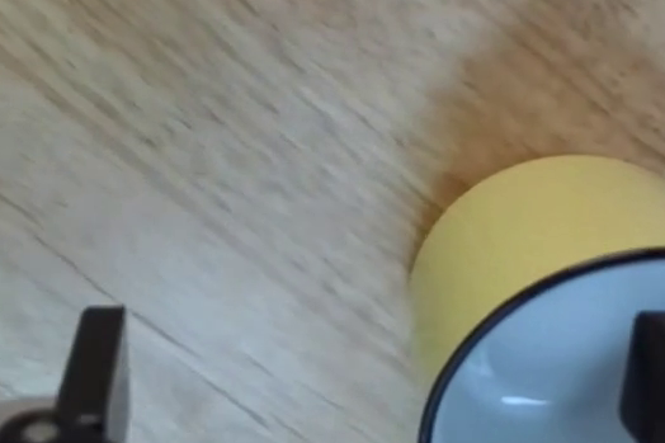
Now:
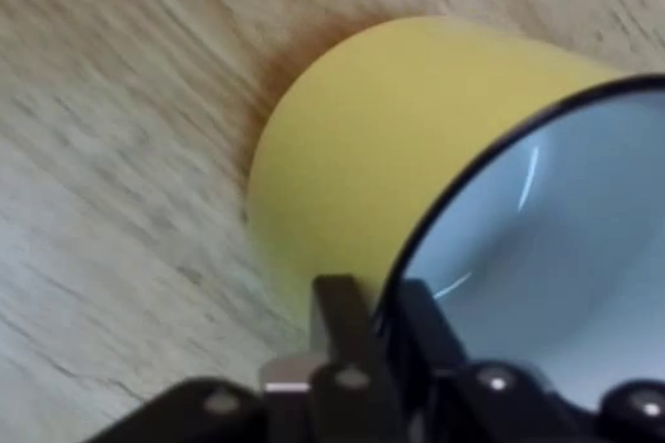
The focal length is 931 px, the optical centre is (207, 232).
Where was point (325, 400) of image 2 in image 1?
on the gripper
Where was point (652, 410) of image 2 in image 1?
on the gripper
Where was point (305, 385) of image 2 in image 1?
on the gripper
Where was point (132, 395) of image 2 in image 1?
out of view
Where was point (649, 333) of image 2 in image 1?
out of view
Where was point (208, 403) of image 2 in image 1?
on the gripper
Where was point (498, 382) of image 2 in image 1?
on the gripper
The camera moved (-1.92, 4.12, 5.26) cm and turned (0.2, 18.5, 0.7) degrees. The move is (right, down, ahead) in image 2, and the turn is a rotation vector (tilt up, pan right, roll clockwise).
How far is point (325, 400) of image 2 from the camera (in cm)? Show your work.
Same point in image 1: it moves with the camera, so can't triangulate
Estimated depth ~ 12.3 cm
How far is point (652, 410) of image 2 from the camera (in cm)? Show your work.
Same point in image 1: it moves with the camera, so can't triangulate
Estimated depth ~ 11.8 cm
